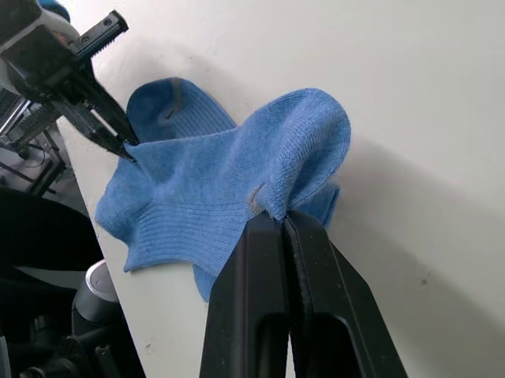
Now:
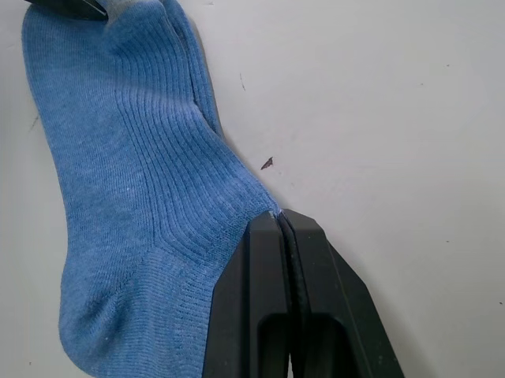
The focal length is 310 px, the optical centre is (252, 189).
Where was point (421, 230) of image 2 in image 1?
[396, 136]
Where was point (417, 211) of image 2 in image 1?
[389, 126]
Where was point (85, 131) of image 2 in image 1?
[162, 175]
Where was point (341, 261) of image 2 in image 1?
on the gripper
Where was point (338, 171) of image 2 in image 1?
hidden
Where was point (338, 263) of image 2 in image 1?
on the gripper
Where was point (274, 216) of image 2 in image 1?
on the gripper
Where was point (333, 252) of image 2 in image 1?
on the gripper
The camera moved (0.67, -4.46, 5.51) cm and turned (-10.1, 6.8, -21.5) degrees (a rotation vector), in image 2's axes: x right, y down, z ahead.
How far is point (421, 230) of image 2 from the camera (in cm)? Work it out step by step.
Same point in image 1: (396, 136)
Lens distortion: small
Without the rotation = (396, 136) rotated by (10.1, -6.8, 21.5) degrees = (377, 133)
Shift in y = 133 - 230 = -97 px
Pixels from centre = 133 - 189 = -56 px
Depth = (focal length * move down - pixels from centre * move ahead) / shift = (310 * (-4.46) - (-56) * 5.51) / (-97) = (-1382.6 - (-308.56)) / (-97) = -1074.04 / (-97) = 11.1 cm
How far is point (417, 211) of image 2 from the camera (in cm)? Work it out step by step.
Same point in image 1: (389, 126)
Lens distortion: small
Without the rotation = (389, 126) rotated by (10.1, -6.8, 21.5) degrees = (375, 121)
Shift in y = 121 - 211 = -90 px
Pixels from centre = 121 - 189 = -68 px
Depth = (focal length * move down - pixels from centre * move ahead) / shift = (310 * (-4.46) - (-68) * 5.51) / (-90) = (-1382.6 - (-374.68)) / (-90) = -1007.92 / (-90) = 11.2 cm
